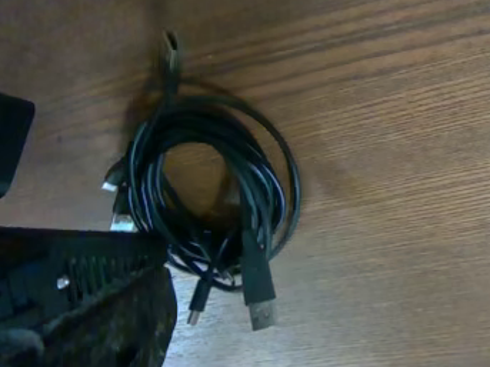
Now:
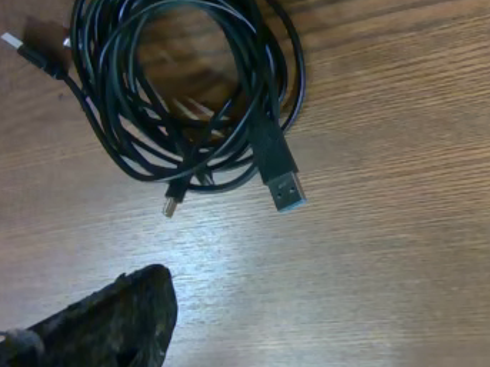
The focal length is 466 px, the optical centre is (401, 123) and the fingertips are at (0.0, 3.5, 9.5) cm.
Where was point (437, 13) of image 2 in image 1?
[396, 61]
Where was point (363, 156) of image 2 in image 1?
[335, 187]
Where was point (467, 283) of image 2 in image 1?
[431, 304]
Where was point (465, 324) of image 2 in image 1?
[430, 345]
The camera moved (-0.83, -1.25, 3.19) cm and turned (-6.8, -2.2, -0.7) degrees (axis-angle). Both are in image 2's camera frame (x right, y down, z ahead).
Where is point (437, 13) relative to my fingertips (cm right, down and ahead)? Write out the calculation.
Match in image 1: (396, 61)
Lens distortion: small
Corrected for the turn = (396, 61) rotated by (6.8, 2.2, 0.7) degrees = (415, 4)
Shift in x = 415 - 437 = -22 px
Pixels from centre = 415 - 401 = 14 px
Depth = (focal length × move right - pixels from centre × move ahead) / shift = (466 × (-0.83) - 14 × 3.19) / (-22) = (-386.78 - 44.66) / (-22) = -431.44 / (-22) = 19.6 cm
Right of the camera = (x - centre x) × depth / focal length = (437 - 401) × 19.6 / 466 = 1.5 cm
Down from the camera = (y - centre y) × depth / focal length = (13 - 123) × 19.6 / 466 = -4.6 cm
From the fingertips = (right, down, depth) - fingertips = (1.5, -4.6, 19.6) - (0.0, 3.5, 9.5) = (1.5, -8.1, 10.1) cm
Is that point where the fingertips would close? no
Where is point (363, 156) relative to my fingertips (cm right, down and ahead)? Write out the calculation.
Match in image 1: (335, 187)
Lens distortion: small
Corrected for the turn = (335, 187) rotated by (6.8, 2.2, 0.7) degrees = (353, 130)
Shift in y = 130 - 156 = -26 px
Pixels from centre = 130 - 123 = 7 px
Depth = (focal length × move down - pixels from centre × move ahead) / shift = (466 × (-1.25) - 7 × 3.19) / (-26) = (-582.5 - 22.33) / (-26) = -604.83 / (-26) = 23.3 cm
Right of the camera = (x - centre x) × depth / focal length = (363 - 401) × 23.3 / 466 = -1.9 cm
Down from the camera = (y - centre y) × depth / focal length = (156 - 123) × 23.3 / 466 = 1.6 cm
From the fingertips = (right, down, depth) - fingertips = (-1.9, 1.6, 23.3) - (0.0, 3.5, 9.5) = (-1.9, -1.9, 13.8) cm
Is that point where the fingertips would close? no
